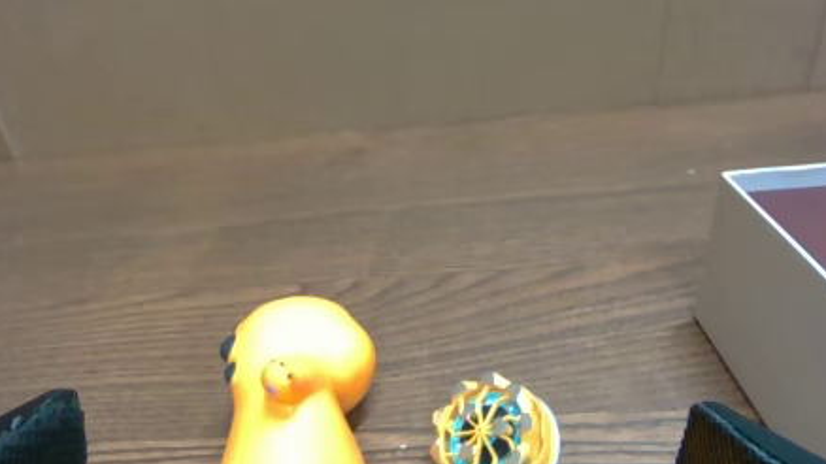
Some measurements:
Input: If a robot misplaced the gold-and-blue round toy at (x=496, y=442) onto the orange dinosaur toy at (x=293, y=421)'s location, which direction in the image fixes it, left or right?
Output: Right
Input: If a detector's box slid from the orange dinosaur toy at (x=293, y=421) onto the gold-and-blue round toy at (x=496, y=442) by mistake, did it slide left or right?
Output: Right
